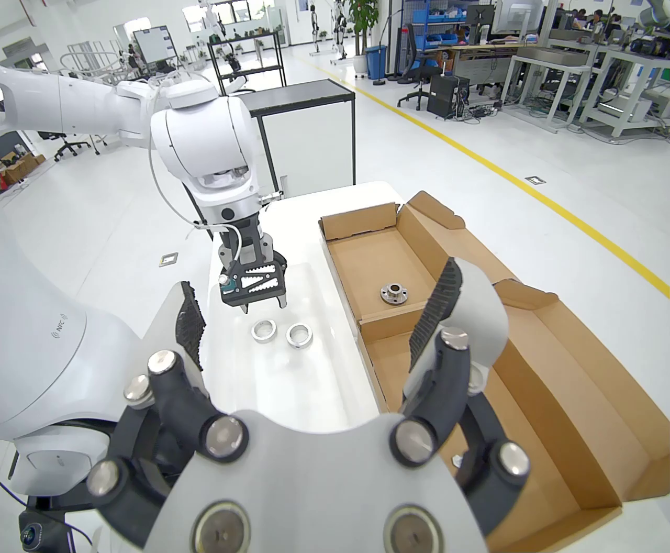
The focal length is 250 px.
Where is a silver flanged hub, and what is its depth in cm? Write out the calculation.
Position in the image: (394, 291)
Edge pixels: (380, 294), (408, 294)
Size in the image = 408 − 380 = 28 px
True size ≈ 5.8 cm
Distance from the camera = focal length × true size / size in the image = 250 × 5.8 / 28 = 51.8 cm
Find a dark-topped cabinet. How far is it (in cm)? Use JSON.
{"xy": [309, 99], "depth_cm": 92.6}
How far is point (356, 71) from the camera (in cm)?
465.8
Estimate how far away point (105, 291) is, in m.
1.620
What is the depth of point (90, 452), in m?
0.382
